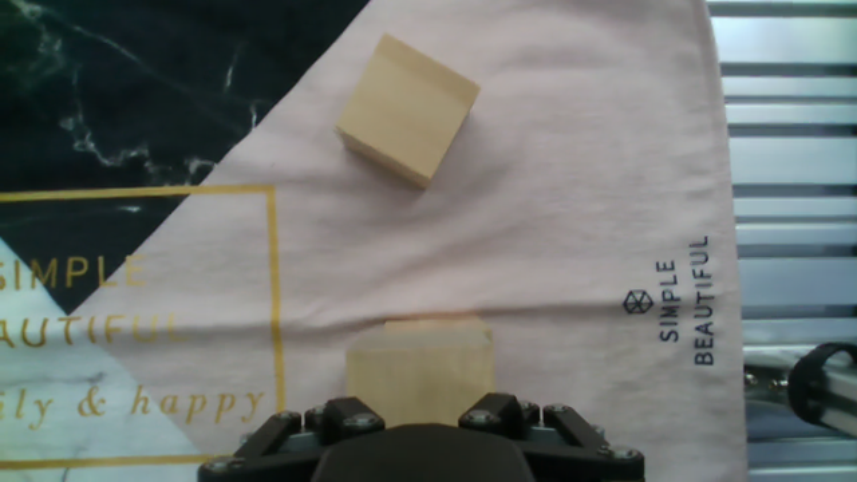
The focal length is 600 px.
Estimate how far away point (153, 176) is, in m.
0.378
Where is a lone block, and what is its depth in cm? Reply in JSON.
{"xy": [407, 109], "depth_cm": 32.6}
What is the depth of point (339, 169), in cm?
38.3
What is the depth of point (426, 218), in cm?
38.4
